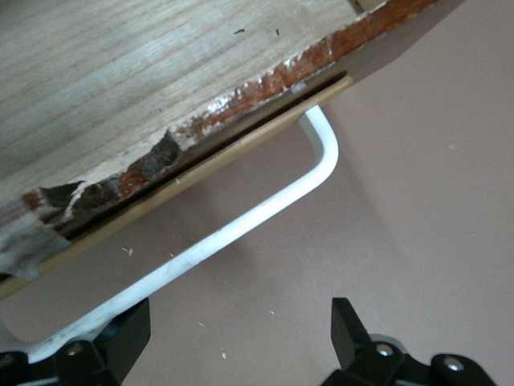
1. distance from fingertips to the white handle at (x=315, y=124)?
10.4 cm
